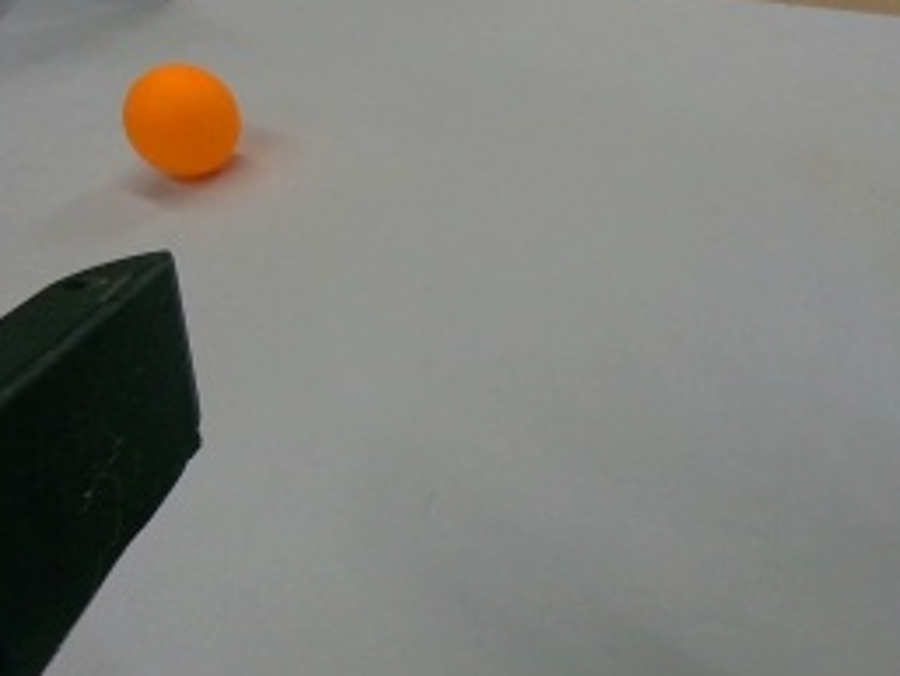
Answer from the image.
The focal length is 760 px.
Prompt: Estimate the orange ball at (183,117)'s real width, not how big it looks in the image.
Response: 0.039m.

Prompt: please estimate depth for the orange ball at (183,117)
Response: 0.266m.

